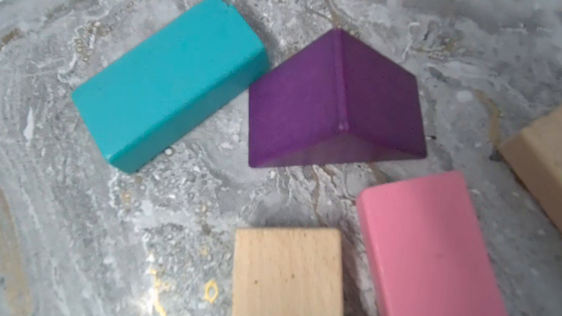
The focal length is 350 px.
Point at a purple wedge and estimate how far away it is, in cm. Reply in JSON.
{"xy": [335, 100], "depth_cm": 9.1}
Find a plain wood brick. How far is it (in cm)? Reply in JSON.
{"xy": [285, 276], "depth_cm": 9.0}
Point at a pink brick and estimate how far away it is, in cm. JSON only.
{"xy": [444, 308], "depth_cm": 8.4}
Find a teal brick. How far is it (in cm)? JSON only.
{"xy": [170, 81], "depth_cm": 10.8}
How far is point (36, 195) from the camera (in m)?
0.114
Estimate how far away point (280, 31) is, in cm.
12.5
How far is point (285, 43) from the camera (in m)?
0.124
